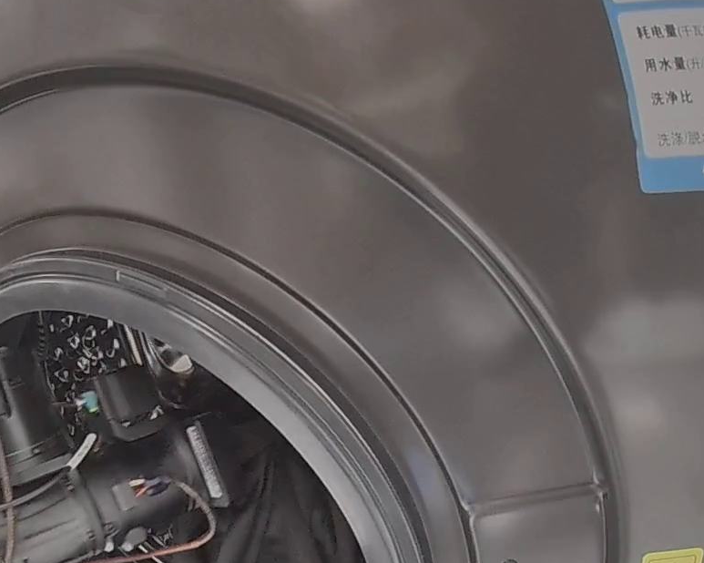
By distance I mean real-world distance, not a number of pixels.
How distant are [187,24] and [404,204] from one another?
70mm

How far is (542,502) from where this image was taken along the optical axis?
136 mm

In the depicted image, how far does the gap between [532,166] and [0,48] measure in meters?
0.16

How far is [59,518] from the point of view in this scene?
0.17 meters

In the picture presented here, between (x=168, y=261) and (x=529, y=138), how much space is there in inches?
4.34

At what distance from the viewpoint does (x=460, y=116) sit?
0.11m

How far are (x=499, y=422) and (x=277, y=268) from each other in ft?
0.25

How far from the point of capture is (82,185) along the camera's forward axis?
0.491ft

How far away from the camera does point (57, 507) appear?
0.17 meters

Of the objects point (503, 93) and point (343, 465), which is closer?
point (503, 93)

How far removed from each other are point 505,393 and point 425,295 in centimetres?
3.4

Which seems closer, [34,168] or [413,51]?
[413,51]

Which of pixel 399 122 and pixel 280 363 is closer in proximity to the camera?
pixel 399 122

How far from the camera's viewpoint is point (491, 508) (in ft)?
0.47

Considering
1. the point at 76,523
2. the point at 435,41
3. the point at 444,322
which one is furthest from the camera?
the point at 76,523

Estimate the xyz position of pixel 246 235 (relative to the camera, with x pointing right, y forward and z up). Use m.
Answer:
(-0.030, 0.140, 0.014)

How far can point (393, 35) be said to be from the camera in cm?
10.8

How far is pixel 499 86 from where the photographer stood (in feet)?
0.35

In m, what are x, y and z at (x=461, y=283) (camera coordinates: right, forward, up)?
(0.027, 0.124, 0.000)

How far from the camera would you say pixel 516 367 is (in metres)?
0.13

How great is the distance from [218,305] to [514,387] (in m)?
0.09

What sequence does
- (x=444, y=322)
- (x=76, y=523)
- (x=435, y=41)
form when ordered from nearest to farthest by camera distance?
(x=435, y=41)
(x=444, y=322)
(x=76, y=523)

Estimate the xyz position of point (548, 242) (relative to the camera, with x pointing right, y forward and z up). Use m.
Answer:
(0.044, 0.113, 0.010)
